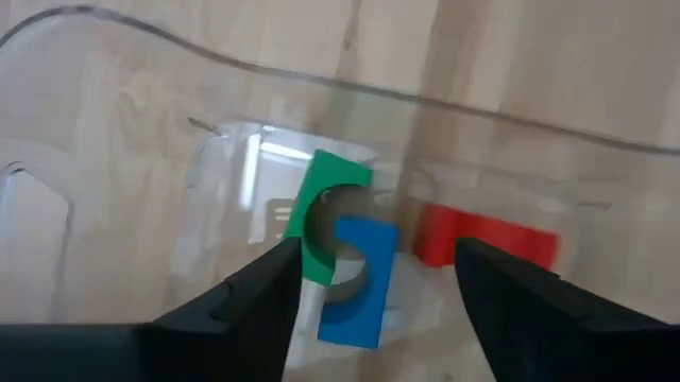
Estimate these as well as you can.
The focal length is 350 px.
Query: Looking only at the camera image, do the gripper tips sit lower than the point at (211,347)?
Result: no
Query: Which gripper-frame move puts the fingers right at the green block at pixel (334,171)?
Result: 1.4 centimeters to the left, 1.0 centimeters up, 6.0 centimeters forward
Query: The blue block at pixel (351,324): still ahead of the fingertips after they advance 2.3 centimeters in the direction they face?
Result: yes
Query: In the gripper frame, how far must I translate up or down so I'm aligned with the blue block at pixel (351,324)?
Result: 6.3 centimeters down
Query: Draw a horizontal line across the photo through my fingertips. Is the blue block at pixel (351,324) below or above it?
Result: below
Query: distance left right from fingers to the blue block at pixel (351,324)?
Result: 0.6 centimeters to the left
